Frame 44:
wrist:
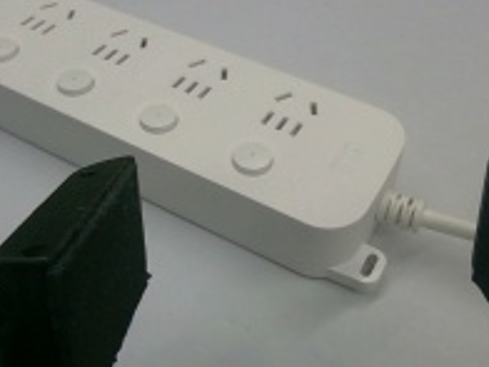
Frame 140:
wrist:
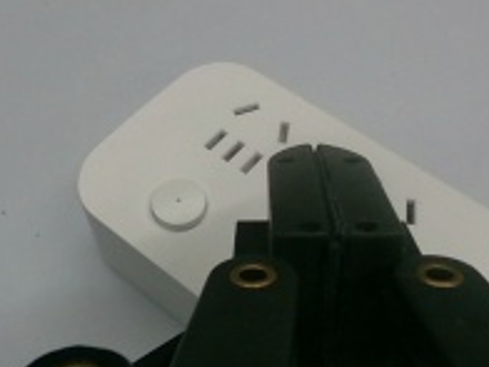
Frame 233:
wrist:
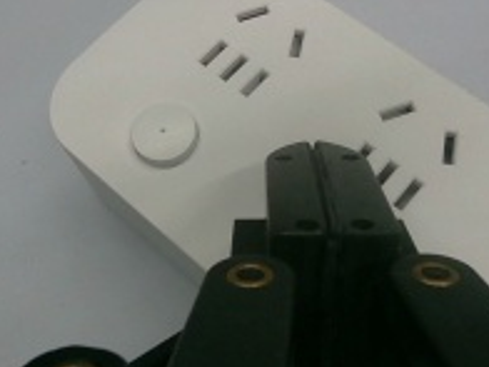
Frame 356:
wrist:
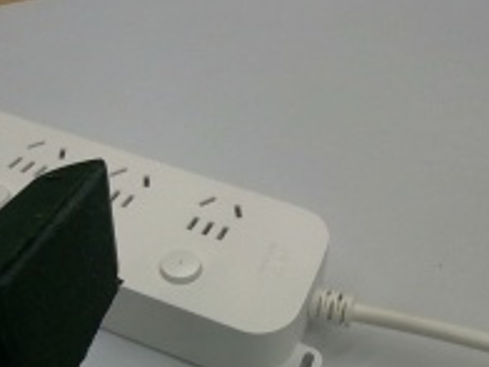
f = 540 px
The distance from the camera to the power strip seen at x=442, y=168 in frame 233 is 11.1 centimetres.
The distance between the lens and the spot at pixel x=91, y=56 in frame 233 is 13.0 centimetres.
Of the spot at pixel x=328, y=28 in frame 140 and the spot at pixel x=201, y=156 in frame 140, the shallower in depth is the spot at pixel x=201, y=156 in frame 140.
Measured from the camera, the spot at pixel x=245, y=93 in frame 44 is 22.4 centimetres away.
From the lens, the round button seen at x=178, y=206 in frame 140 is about 14.0 centimetres away.
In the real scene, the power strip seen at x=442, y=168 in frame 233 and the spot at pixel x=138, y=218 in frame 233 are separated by 6.6 centimetres, point to point.
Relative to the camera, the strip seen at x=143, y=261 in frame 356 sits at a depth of 19.7 centimetres.
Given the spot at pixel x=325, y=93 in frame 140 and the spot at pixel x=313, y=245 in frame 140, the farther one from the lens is the spot at pixel x=325, y=93 in frame 140.
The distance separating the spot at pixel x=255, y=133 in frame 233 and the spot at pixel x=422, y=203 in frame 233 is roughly 3.8 centimetres.
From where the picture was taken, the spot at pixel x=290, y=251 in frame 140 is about 8.2 centimetres away.
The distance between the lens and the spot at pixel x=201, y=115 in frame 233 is 12.1 centimetres.
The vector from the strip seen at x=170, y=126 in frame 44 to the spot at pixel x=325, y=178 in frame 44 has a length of 6.2 centimetres.
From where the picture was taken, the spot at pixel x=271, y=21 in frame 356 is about 44.7 centimetres away.
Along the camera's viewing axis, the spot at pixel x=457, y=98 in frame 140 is 20.5 centimetres out.
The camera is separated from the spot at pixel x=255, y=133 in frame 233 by 11.8 centimetres.
